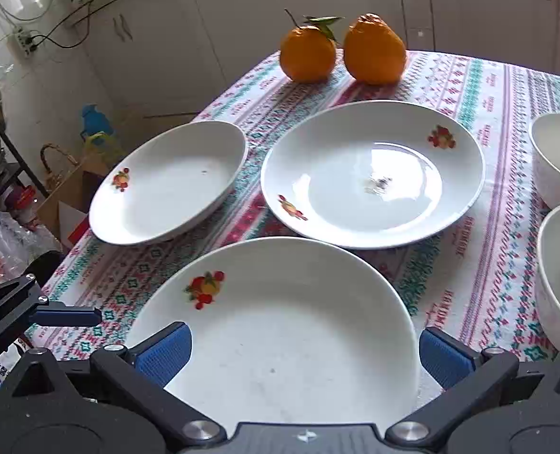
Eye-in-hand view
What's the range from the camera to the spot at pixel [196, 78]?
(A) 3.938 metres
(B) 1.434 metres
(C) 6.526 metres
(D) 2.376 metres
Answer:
B
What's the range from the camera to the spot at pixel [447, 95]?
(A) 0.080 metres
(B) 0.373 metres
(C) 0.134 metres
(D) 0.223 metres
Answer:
B
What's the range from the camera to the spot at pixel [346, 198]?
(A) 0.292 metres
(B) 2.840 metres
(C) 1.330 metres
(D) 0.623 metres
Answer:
A
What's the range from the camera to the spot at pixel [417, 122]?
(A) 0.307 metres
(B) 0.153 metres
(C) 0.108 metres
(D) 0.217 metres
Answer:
A
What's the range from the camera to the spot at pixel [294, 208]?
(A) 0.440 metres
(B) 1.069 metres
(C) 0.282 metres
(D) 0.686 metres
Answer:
C
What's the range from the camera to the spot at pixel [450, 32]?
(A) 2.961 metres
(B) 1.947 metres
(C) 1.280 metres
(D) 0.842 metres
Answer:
D
